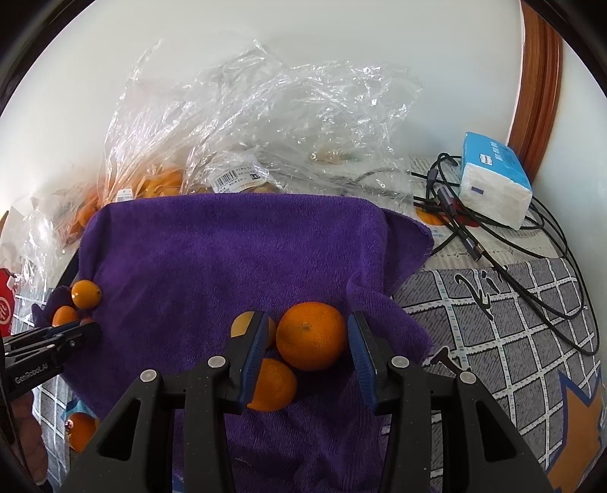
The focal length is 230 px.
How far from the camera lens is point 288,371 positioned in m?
0.11

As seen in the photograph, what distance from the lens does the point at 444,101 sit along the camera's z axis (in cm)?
24.3

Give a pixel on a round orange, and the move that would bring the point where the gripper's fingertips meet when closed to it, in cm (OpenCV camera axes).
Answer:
(310, 336), offset (0.0, 0.4, -1.3)

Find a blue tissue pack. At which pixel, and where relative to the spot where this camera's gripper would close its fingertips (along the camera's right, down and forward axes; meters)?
(492, 178), offset (0.190, -0.119, 0.046)

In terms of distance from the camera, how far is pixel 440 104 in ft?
0.81

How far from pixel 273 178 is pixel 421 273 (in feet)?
0.51

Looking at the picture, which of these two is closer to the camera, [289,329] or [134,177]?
[289,329]

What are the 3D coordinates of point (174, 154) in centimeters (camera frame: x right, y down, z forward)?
(-17.8, -13.8, 25.4)

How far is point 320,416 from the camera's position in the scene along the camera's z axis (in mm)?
110

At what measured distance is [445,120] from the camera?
26.6 centimetres

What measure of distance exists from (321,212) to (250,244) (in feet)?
0.22

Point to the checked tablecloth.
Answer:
(511, 341)

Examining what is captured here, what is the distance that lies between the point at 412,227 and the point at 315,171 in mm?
113

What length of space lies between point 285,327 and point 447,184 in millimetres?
242

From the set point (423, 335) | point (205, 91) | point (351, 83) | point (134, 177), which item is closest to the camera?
point (423, 335)

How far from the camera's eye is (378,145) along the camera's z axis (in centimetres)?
23.2

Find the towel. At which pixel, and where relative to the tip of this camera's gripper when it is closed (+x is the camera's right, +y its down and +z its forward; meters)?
(235, 258), offset (-0.062, -0.036, 0.060)

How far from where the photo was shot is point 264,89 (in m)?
0.21

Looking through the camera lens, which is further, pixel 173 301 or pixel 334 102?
pixel 334 102

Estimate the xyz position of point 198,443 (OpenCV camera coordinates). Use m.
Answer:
(-0.027, 0.046, 0.039)

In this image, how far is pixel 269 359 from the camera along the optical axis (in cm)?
11.5
